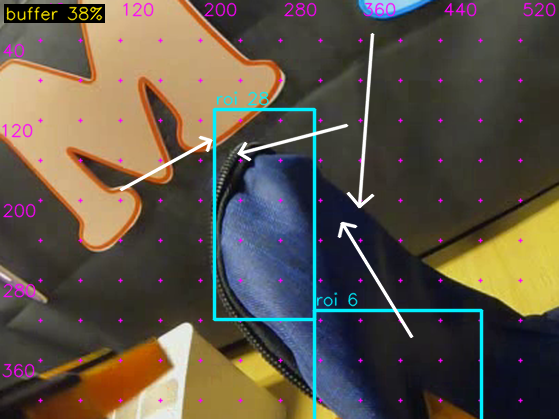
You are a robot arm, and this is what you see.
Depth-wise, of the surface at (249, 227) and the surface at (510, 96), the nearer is the surface at (249, 227).
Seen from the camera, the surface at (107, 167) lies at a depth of 21.3 inches.
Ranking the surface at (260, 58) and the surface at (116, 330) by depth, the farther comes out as the surface at (116, 330).
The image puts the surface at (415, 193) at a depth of 20.8 inches.
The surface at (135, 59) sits 18.5 inches from the camera.
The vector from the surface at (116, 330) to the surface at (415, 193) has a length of 21.8 inches.
